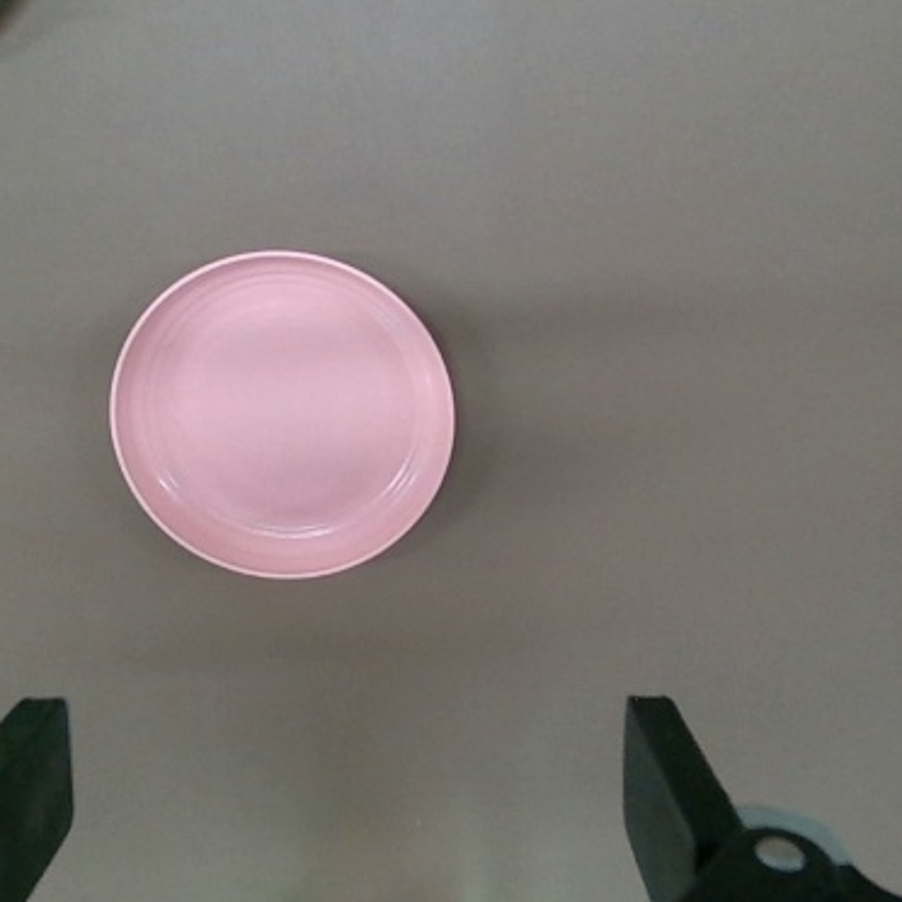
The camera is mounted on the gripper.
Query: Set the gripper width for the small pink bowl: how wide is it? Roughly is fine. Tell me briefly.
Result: 19 centimetres wide.
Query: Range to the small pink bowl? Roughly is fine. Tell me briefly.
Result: 56 centimetres, roughly.
